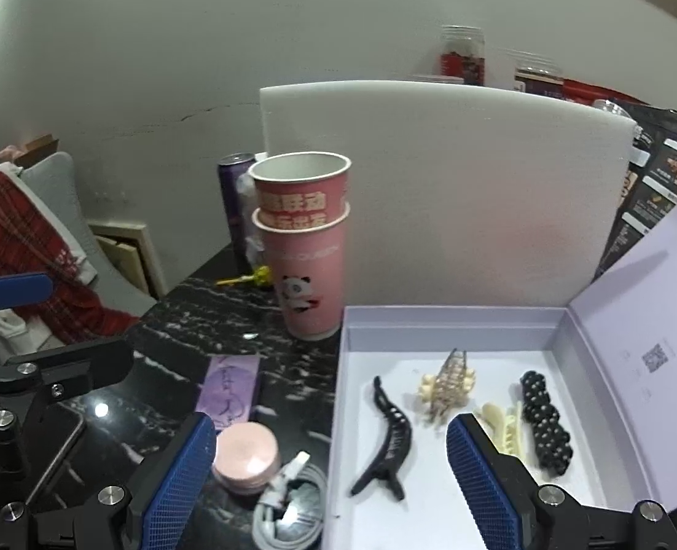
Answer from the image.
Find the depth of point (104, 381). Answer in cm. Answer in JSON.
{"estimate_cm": 11.9}

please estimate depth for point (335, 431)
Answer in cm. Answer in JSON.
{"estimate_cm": 23.3}

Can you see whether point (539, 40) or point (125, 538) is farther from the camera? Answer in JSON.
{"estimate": "point (539, 40)"}

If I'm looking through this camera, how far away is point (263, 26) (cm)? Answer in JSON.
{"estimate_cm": 52.7}

